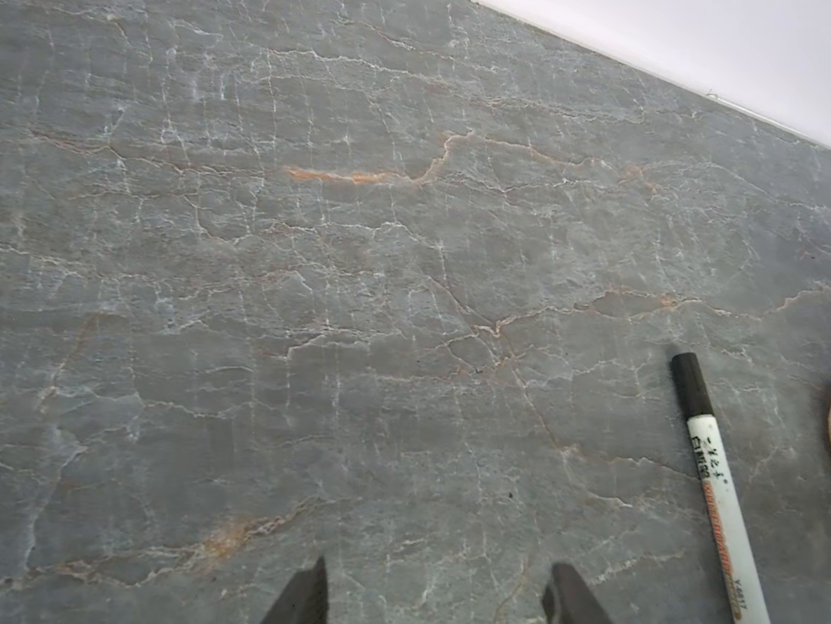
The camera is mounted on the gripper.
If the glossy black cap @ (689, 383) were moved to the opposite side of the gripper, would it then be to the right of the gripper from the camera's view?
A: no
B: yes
A
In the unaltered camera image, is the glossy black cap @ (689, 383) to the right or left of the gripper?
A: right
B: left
A
